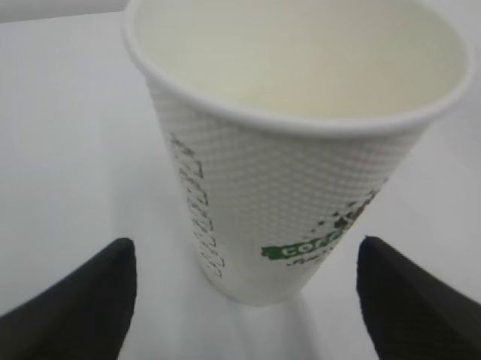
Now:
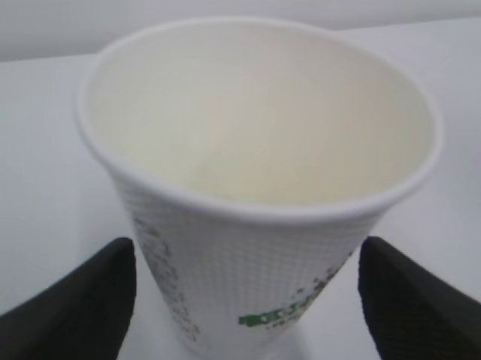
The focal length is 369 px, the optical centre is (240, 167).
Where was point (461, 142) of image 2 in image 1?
[468, 101]
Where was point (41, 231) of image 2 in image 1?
[73, 182]
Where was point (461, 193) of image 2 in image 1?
[467, 147]
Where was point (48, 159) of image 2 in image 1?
[73, 120]
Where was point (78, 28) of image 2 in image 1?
out of view
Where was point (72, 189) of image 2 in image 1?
[98, 146]
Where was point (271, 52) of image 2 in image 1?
out of view
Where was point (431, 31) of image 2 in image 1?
out of view
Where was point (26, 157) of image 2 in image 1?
[53, 118]
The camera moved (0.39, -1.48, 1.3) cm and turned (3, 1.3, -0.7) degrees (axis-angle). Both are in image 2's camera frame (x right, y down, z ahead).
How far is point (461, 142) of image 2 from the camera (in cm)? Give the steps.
Same point in image 1: (468, 101)
Lens distortion: small
Without the rotation = (468, 101) rotated by (-3, -1.3, 0.7) degrees = (456, 124)
Disparity in y = 124 - 142 = -18 px
Pixels from centre = 124 - 167 = -43 px
Depth = (focal length × move down - pixels from centre × move ahead) / disparity = (369 × (-1.48) - (-43) × 1.3) / (-18) = (-546.12 - (-55.9)) / (-18) = -490.22 / (-18) = 27.2 cm
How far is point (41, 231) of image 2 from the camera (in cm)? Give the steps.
Same point in image 1: (73, 182)
Lens distortion: small
Without the rotation = (73, 182) rotated by (-3, -1.3, 0.7) degrees = (62, 200)
Disparity in y = 200 - 231 = -31 px
Pixels from centre = 200 - 167 = 33 px
Depth = (focal length × move down - pixels from centre × move ahead) / disparity = (369 × (-1.48) - 33 × 1.3) / (-31) = (-546.12 - 42.9) / (-31) = -589.02 / (-31) = 19.0 cm
